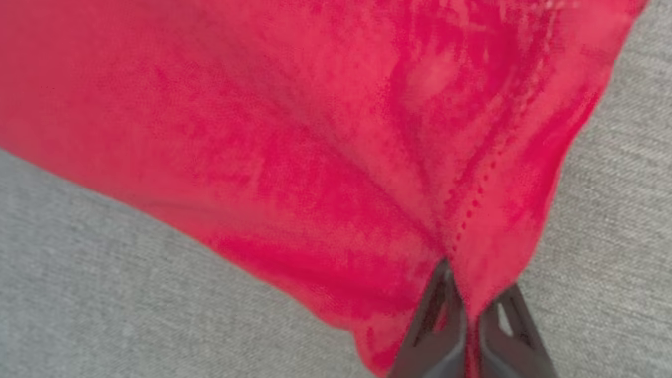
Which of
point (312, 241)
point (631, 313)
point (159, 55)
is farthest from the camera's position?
point (159, 55)

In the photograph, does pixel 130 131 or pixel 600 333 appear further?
pixel 130 131

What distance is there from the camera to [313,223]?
0.14m

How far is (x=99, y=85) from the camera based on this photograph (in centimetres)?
16.4

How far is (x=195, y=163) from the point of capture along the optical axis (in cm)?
15.1

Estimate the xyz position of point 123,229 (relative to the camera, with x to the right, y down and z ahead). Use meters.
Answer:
(-0.062, 0.013, 0.164)

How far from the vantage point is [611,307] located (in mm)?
111

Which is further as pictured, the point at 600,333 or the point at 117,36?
the point at 117,36

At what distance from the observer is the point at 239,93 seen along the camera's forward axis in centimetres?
14.8

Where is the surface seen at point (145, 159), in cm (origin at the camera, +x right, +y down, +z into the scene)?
(-5.3, -0.8, 15.7)

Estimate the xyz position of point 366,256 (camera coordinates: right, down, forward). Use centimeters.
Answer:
(0.8, 1.8, 12.9)

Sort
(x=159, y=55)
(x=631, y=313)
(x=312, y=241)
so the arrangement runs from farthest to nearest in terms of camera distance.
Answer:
(x=159, y=55)
(x=312, y=241)
(x=631, y=313)

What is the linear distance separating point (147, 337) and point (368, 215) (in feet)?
0.27

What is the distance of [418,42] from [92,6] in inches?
3.94

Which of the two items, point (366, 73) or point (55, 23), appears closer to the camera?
point (366, 73)

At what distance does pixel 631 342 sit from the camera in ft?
0.36

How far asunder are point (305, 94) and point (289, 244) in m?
0.04

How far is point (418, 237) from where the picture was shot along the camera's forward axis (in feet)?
0.40

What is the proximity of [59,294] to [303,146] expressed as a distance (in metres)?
0.10

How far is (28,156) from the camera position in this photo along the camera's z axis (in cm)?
17.4

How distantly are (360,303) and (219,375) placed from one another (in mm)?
54

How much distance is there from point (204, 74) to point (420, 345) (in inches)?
4.18

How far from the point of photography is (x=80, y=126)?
0.545 feet
